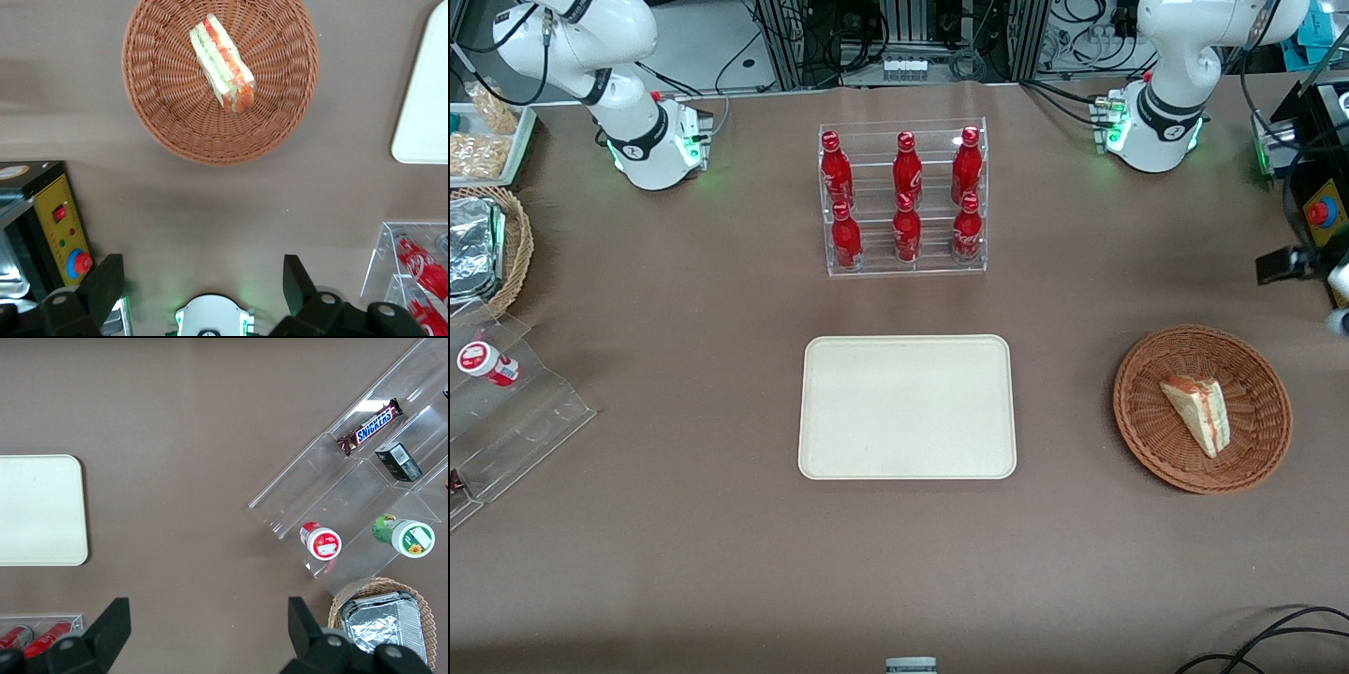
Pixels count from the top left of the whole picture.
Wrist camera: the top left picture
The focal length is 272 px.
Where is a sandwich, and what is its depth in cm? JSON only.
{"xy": [222, 63], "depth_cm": 35.1}
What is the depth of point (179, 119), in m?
0.48
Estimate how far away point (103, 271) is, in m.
0.13
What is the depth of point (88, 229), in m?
0.60
